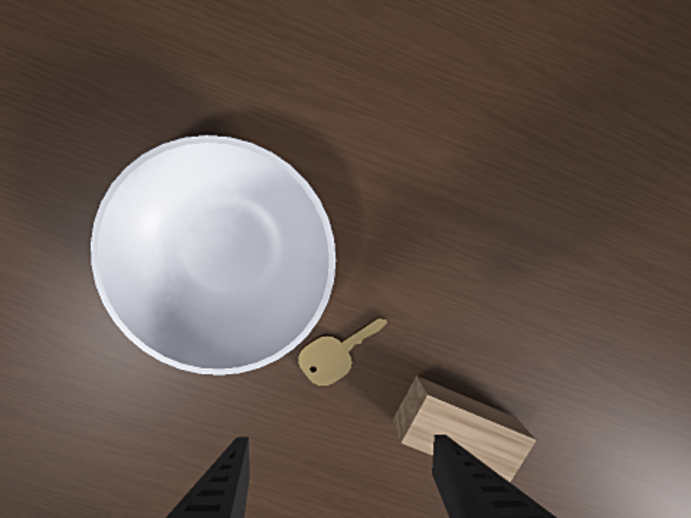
- straight-line distance the key at pixel (333, 354) to the block at pixel (464, 425): 7.8cm
- estimated depth of the block at pixel (464, 425): 23.2cm
- more remote of the bowl at pixel (213, 255) and pixel (507, 384): pixel (507, 384)
